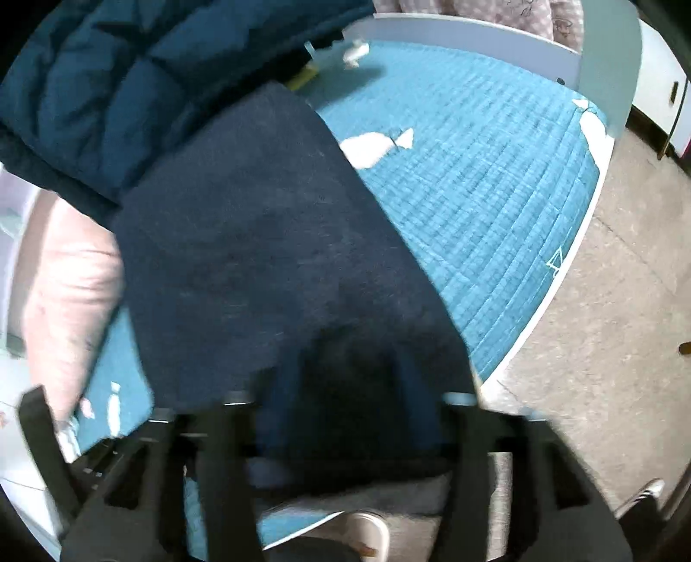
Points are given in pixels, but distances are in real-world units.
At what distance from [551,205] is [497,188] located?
6.4 centimetres

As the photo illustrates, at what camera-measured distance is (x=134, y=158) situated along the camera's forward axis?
0.817ft

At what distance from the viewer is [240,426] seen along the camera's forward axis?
6.9cm

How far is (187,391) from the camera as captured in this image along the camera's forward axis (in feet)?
0.485

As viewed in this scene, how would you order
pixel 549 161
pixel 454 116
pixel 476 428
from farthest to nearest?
pixel 454 116 > pixel 549 161 > pixel 476 428

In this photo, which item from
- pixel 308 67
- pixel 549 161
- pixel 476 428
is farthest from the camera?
pixel 308 67

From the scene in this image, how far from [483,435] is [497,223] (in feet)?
0.694

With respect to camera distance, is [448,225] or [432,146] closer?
[448,225]

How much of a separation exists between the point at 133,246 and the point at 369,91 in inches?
16.12

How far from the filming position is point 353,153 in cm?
31.8

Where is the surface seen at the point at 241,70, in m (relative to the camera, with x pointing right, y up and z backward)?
(-0.168, 0.342, -0.305)

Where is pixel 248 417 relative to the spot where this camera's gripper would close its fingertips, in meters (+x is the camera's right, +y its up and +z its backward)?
(-0.033, -0.008, 0.054)

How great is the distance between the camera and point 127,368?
366 mm

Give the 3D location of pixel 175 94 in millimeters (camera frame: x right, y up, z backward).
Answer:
(-253, 278, -260)

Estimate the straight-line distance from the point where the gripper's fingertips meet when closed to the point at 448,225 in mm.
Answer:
170

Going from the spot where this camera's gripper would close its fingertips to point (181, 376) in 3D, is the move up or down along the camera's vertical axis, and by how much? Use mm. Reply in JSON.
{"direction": "down", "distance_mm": 29}

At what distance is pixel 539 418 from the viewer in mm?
63

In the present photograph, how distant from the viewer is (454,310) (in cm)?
21.7

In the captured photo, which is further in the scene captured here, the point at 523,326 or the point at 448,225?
the point at 448,225

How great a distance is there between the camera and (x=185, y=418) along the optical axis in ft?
0.220

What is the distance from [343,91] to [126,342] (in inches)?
24.76

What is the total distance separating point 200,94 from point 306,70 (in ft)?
0.986

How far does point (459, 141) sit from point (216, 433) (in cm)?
33.5

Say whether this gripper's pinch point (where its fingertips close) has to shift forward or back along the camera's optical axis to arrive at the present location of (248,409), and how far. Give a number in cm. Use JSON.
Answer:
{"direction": "back", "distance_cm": 5.1}

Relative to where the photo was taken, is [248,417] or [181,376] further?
[181,376]

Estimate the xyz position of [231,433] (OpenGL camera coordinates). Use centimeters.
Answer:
(-3.3, -4.4, -6.3)

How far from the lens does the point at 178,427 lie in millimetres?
62
